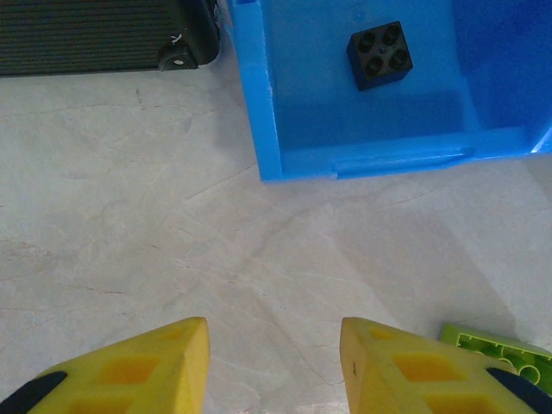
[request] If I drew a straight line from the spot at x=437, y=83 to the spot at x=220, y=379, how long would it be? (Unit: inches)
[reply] 9.9 inches.
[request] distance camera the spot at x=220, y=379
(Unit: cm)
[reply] 23.2 centimetres.
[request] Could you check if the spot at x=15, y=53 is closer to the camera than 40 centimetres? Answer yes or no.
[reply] Yes.
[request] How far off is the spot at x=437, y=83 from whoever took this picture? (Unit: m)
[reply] 0.229 metres.
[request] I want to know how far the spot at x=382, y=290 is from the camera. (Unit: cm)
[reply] 22.9 centimetres.
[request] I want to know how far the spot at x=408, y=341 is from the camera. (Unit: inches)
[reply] 2.9 inches.
